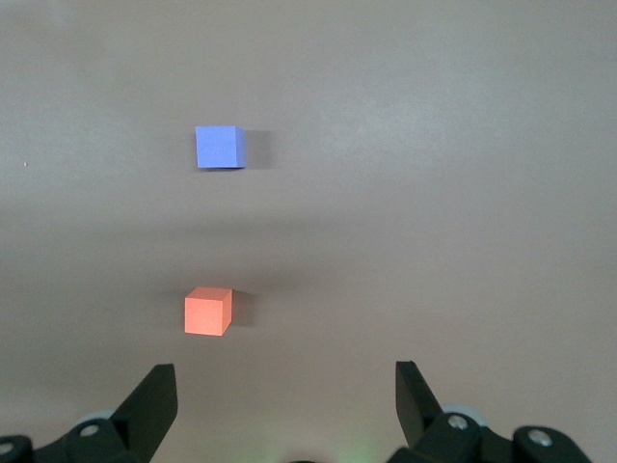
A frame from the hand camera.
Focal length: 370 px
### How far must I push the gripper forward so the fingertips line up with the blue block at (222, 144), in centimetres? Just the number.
40.3

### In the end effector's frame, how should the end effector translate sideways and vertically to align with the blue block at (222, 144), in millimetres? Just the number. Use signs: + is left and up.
[116, 144]

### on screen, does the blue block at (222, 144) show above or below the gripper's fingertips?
above

